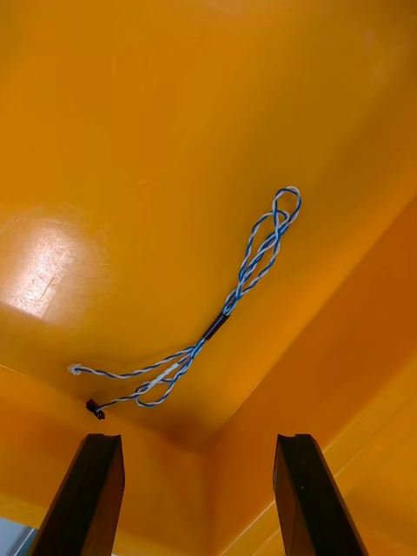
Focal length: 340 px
Input: Please identify which of the surface at (93, 124) and the surface at (390, 216) is nearest the camera.
Output: the surface at (93, 124)
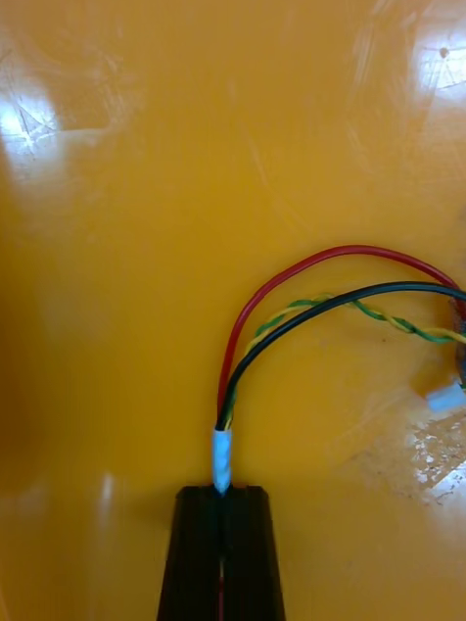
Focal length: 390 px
Input: Please identify which of the surface at (47, 547) and the surface at (18, 209) is nearest the camera.
Output: the surface at (18, 209)
